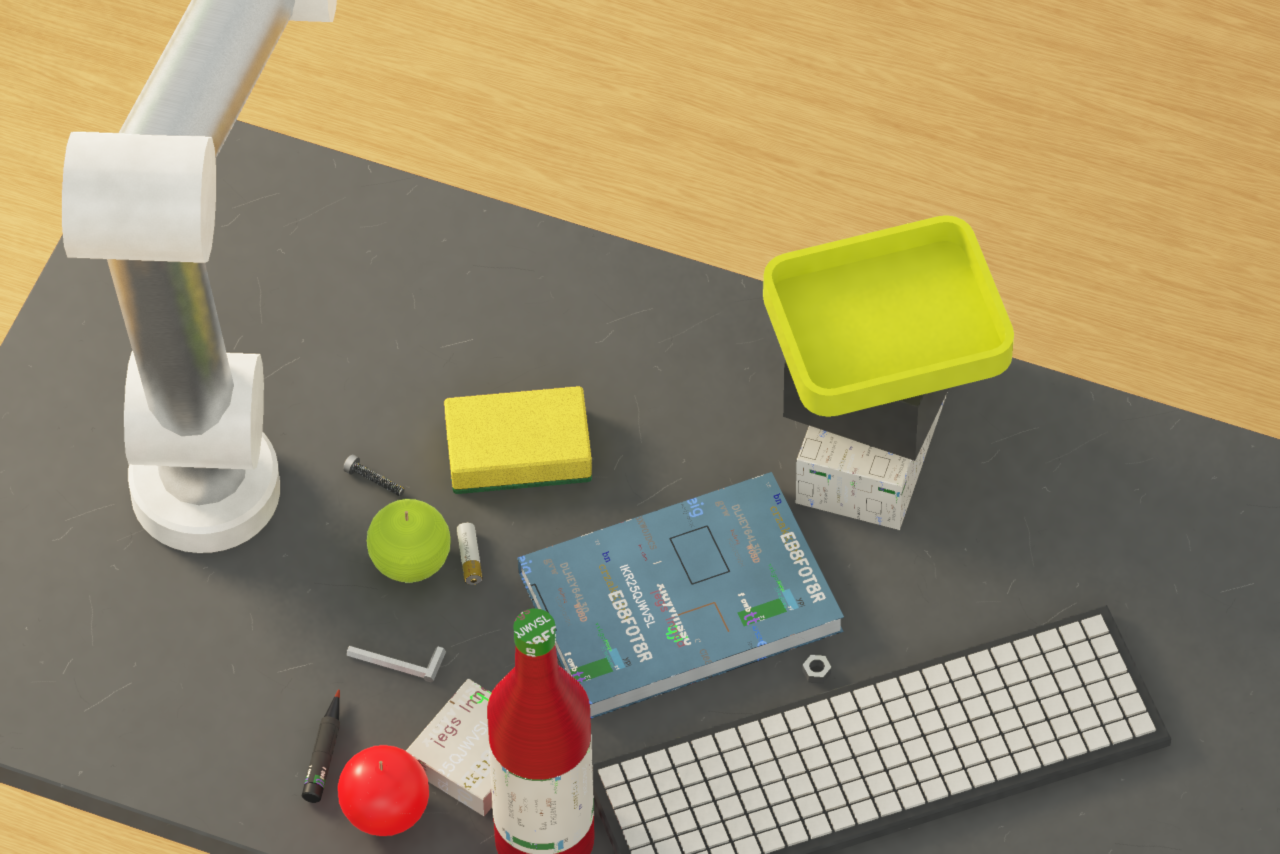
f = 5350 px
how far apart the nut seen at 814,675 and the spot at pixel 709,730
10 cm
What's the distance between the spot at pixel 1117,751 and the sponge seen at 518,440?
54 cm
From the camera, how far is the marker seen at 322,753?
411 cm
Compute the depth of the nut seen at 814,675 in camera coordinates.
415 cm
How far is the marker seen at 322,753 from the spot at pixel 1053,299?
140 cm
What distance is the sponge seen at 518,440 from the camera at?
425 cm
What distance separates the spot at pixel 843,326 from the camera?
418 cm
